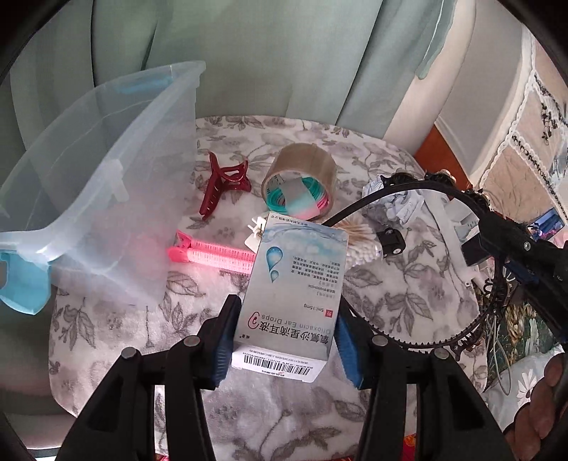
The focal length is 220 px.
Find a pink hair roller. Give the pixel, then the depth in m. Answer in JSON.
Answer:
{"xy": [213, 255], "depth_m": 0.211}

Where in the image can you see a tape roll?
(301, 173)

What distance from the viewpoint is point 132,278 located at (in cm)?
14.1

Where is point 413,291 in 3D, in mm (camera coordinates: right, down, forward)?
(169, 62, 239)

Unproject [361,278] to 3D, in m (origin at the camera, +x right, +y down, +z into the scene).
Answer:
(0.093, 0.042, 0.241)

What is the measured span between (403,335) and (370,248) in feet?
0.366

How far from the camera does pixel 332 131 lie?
15.80 inches

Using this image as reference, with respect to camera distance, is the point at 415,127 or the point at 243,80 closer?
the point at 243,80

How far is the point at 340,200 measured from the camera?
303 millimetres

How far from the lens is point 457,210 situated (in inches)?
10.88

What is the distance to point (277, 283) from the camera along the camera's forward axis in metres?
0.102

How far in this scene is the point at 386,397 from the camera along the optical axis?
47 millimetres

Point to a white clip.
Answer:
(254,232)

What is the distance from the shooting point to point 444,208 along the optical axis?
30.2 cm

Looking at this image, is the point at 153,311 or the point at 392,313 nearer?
the point at 153,311

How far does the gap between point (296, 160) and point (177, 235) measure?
164 millimetres

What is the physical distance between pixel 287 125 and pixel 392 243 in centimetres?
30.8

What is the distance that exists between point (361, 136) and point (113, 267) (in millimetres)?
487

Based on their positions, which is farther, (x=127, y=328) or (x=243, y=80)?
(x=243, y=80)

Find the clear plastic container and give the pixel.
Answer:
(107, 170)

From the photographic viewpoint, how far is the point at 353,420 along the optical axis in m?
0.155
